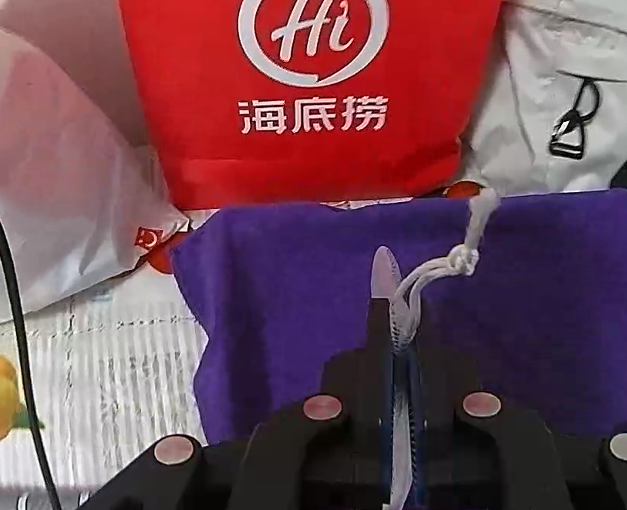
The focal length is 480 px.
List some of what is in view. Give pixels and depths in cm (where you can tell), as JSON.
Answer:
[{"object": "red paper bag", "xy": [311, 4], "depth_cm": 23.2}, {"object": "knotted white cord", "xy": [466, 258]}, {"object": "purple cloth", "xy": [543, 312], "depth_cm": 30.7}, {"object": "thin white strap", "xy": [404, 328]}, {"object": "white plastic bag", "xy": [31, 132], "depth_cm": 21.7}]

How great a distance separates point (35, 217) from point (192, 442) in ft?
0.706

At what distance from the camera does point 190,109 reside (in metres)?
0.289

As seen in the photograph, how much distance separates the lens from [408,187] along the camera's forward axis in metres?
0.355

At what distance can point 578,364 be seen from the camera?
11.09 inches

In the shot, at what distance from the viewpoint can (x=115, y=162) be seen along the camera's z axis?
29.9 centimetres

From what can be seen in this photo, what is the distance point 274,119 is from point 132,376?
19.2 centimetres

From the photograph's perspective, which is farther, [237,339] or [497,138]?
[497,138]

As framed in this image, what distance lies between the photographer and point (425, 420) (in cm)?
7.7

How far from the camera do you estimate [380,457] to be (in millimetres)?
74

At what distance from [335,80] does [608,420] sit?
0.929 ft

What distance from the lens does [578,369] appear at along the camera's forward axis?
0.917ft

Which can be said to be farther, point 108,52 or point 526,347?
point 108,52

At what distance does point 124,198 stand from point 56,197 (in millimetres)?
69

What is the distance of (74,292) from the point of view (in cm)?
29.6

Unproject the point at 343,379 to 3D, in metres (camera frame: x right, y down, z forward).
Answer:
(0.005, 0.025, 0.092)

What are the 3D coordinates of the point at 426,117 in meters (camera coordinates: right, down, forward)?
(0.075, -0.092, 0.303)

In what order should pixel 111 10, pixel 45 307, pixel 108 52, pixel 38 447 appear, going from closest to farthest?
1. pixel 38 447
2. pixel 45 307
3. pixel 111 10
4. pixel 108 52
